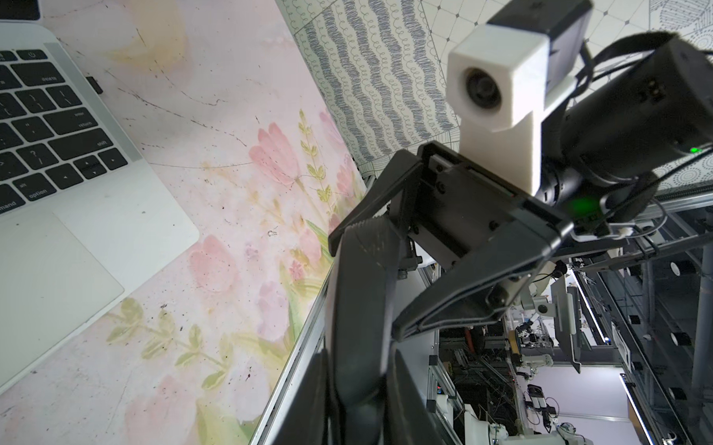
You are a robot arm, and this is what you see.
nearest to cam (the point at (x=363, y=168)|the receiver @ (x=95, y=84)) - The receiver @ (x=95, y=84)
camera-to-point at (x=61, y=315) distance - 7.8 inches
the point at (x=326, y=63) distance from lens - 26.0 inches
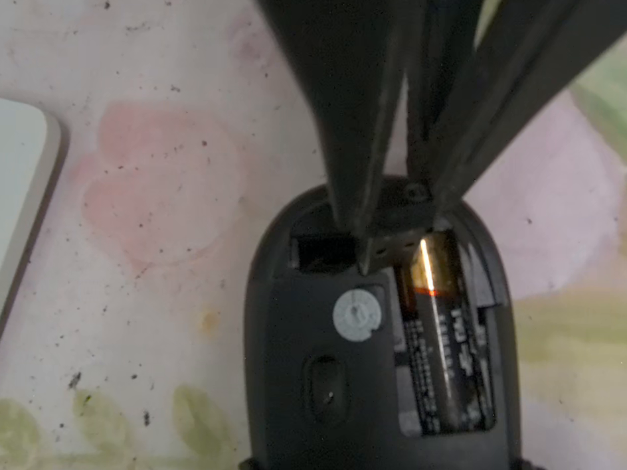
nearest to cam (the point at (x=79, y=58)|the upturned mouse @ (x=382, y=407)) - The upturned mouse @ (x=382, y=407)
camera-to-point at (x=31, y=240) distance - 6.8 inches
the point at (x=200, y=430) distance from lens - 5.4 inches
